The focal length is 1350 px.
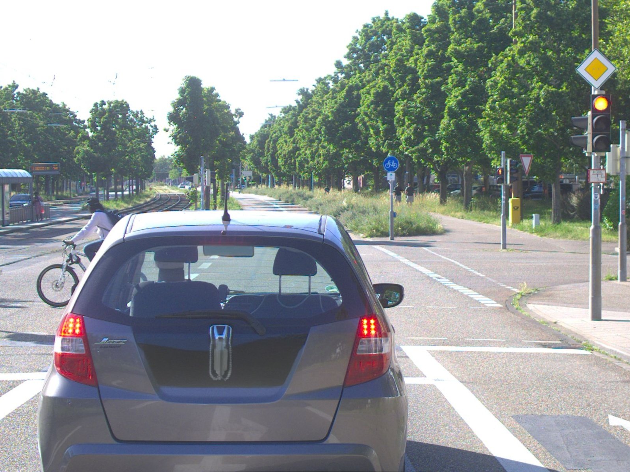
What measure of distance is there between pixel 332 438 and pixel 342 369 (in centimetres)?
30

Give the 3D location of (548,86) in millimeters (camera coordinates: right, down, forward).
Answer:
(9081, -5791, 52553)

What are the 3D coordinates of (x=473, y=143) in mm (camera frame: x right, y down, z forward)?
(7780, -4533, 66432)

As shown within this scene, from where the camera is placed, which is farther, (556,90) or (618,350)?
(556,90)

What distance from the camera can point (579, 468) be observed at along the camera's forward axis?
8.21m

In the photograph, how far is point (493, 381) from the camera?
12397 mm

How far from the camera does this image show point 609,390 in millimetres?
12098

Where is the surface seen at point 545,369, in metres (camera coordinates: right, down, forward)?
(2.31, 1.33, 13.55)

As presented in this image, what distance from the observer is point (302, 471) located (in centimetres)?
570

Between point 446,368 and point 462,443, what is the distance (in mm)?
4419

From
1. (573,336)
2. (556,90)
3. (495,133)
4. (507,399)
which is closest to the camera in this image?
(507,399)

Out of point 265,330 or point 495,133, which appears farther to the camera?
point 495,133

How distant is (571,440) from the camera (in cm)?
920

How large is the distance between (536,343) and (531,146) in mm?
38779

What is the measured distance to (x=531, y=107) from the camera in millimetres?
51978

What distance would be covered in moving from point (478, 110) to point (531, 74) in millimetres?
8644

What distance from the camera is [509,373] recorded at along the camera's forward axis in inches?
516

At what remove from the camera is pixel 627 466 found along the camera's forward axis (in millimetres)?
8298

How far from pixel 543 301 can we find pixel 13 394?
1356cm

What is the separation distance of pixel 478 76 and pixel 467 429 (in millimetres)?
58522

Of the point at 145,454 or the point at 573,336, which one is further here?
the point at 573,336

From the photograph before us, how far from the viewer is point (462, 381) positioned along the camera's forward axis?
1238 centimetres

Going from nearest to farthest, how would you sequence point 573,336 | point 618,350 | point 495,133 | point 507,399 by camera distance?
1. point 507,399
2. point 618,350
3. point 573,336
4. point 495,133
